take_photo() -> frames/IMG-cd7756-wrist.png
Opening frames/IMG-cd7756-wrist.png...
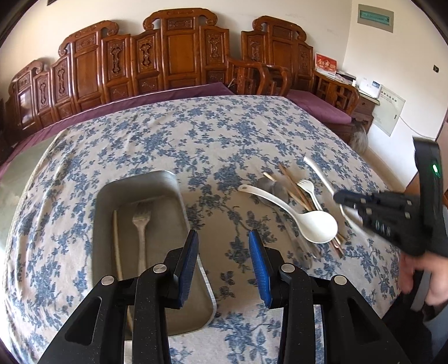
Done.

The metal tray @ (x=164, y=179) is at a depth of 25 centimetres.
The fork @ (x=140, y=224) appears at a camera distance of 22 centimetres.
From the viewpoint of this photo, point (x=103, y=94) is 94 centimetres away.
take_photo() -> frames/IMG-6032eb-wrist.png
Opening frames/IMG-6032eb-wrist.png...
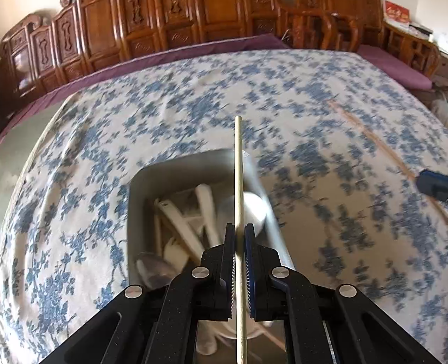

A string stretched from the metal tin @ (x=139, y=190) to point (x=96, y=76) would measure 113 centimetres.
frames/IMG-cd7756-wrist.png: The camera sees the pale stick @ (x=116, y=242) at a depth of 21 centimetres.
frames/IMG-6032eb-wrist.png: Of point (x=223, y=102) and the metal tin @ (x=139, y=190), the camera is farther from point (x=223, y=102).
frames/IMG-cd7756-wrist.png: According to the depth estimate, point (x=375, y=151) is 131 centimetres from the camera.
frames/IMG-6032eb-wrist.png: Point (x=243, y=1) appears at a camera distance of 88 centimetres.
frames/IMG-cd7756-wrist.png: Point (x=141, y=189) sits 25 centimetres from the camera.
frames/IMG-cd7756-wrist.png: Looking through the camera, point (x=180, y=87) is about 111 centimetres away.
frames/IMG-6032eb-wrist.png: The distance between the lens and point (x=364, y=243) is 19 centimetres.
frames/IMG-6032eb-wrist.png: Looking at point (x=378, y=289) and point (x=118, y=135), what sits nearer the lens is point (x=378, y=289).
